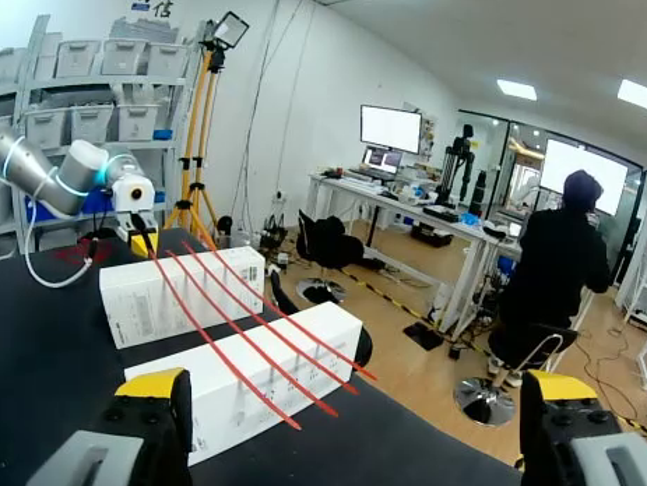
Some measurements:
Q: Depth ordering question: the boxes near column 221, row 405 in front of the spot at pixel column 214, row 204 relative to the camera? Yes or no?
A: yes
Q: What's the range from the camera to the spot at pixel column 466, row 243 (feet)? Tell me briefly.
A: Around 13.6 ft.
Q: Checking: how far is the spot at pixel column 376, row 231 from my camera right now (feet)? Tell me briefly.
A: 13.0 ft from the camera.
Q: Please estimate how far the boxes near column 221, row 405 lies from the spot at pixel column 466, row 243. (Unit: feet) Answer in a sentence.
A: They're about 14.9 ft apart.
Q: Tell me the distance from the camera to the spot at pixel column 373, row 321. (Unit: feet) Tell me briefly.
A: Looks like 6.2 ft.
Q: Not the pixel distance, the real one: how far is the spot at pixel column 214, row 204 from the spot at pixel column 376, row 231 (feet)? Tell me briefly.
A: 7.3 ft or so.
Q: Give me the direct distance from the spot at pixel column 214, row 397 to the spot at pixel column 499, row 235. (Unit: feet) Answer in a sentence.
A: My estimate is 5.5 ft.
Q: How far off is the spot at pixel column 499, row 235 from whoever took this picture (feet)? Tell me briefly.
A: Close to 4.9 ft.
